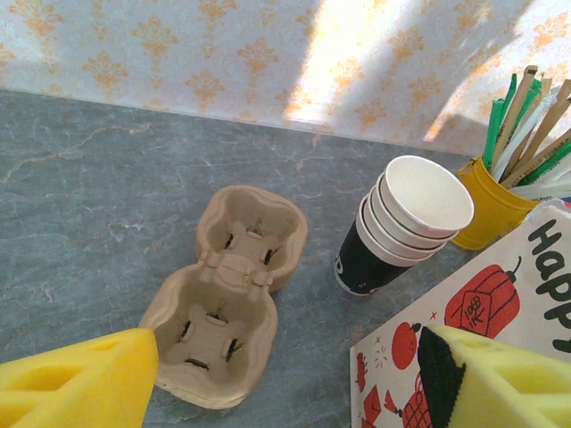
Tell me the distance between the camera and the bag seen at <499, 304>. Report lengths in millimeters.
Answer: 189mm.
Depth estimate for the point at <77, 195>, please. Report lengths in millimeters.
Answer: 408mm.
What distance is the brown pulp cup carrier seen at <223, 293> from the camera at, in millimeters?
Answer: 316mm.
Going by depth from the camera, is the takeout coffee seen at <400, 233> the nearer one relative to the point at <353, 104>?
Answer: Yes.
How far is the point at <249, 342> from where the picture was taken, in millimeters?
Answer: 291mm.
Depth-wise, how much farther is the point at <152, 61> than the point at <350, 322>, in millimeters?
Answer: 106mm.
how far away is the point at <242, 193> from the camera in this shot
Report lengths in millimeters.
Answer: 381mm.
